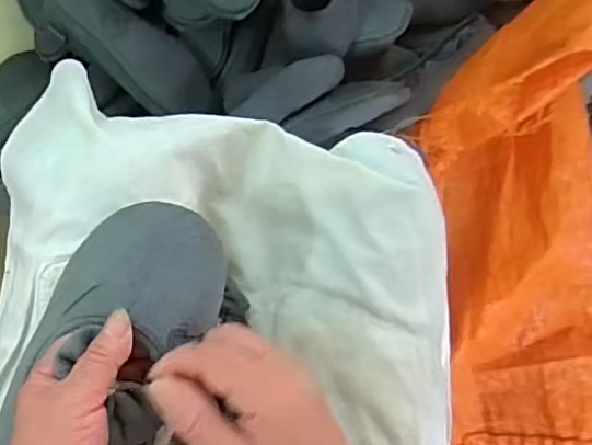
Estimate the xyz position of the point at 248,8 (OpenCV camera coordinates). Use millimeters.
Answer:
(-54, -220, 670)

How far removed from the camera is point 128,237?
0.38 metres

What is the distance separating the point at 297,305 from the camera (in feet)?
1.54

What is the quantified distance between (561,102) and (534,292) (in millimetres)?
231

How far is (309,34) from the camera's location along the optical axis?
31.53 inches

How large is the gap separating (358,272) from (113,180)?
0.585 ft

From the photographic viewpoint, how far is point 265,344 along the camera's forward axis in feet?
1.18

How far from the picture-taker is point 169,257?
373mm

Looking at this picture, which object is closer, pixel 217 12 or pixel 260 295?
pixel 260 295

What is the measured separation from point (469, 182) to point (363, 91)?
19.6 cm

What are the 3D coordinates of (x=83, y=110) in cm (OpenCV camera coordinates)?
(-15.1, -8.0, 43.4)

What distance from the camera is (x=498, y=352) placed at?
0.92 m

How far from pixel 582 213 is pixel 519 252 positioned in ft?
0.28

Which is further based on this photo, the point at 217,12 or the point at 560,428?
the point at 560,428

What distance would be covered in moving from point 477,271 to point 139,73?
1.625 ft

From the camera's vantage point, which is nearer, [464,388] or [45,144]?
[45,144]

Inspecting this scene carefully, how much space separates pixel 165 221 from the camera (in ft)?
1.25

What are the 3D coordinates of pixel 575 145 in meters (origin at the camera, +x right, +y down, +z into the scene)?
(0.313, -0.090, 0.851)

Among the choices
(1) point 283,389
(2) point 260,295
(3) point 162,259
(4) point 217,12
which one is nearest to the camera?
(1) point 283,389

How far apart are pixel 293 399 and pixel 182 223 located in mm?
121

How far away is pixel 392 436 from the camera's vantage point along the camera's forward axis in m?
0.46

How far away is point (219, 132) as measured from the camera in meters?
0.48

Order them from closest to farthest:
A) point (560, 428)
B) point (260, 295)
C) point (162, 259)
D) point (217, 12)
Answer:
point (162, 259)
point (260, 295)
point (217, 12)
point (560, 428)
